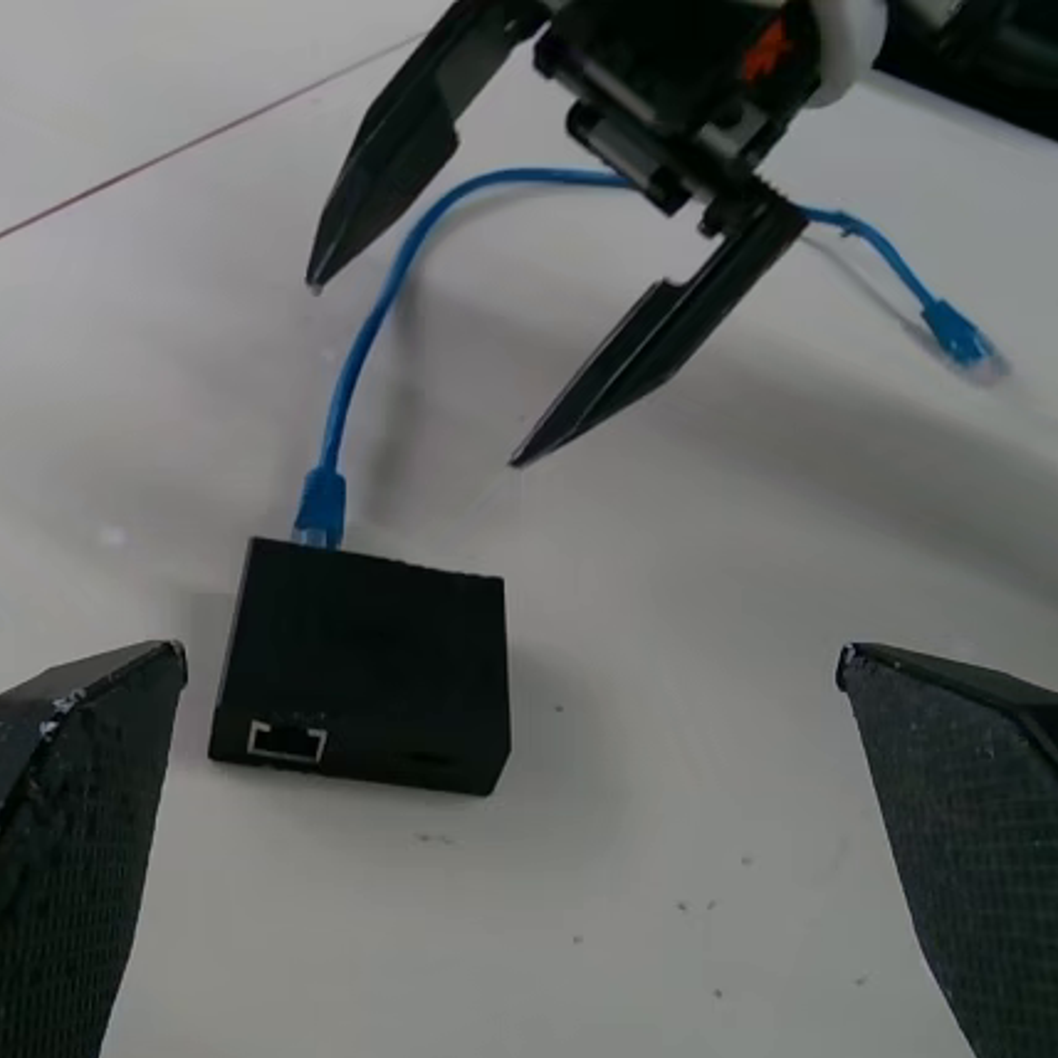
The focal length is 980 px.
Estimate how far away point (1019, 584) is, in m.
0.265
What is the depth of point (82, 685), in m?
0.079
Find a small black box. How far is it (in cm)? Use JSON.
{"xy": [367, 666], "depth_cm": 18.1}
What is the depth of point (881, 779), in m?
0.093
